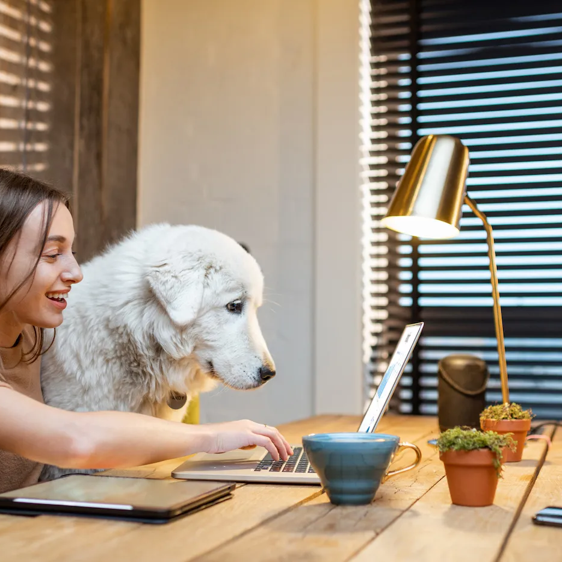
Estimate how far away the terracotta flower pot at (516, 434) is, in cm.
143.8
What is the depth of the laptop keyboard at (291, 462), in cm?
127.2
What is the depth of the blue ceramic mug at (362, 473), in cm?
97.0
